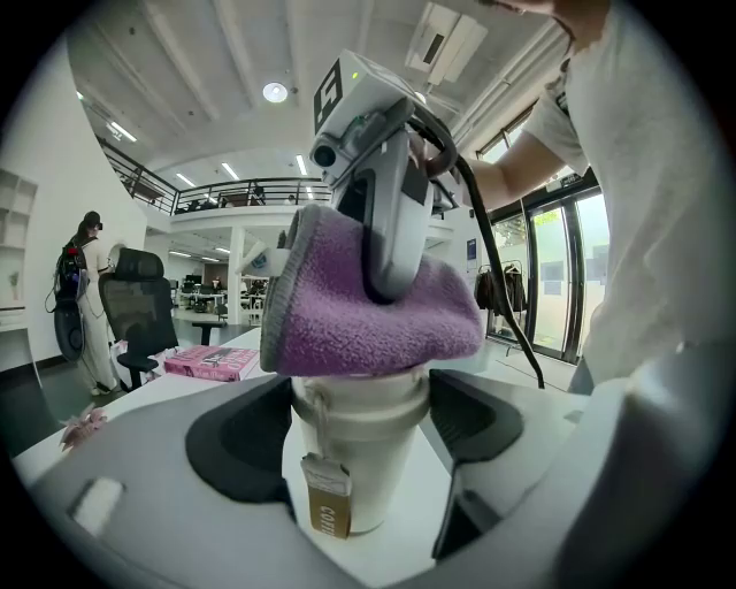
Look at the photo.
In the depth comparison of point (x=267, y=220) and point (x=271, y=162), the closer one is point (x=267, y=220).
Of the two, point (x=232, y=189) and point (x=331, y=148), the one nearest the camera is point (x=331, y=148).
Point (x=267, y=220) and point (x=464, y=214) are 4.68 m apart.
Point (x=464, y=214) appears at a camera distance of 3.70 m.
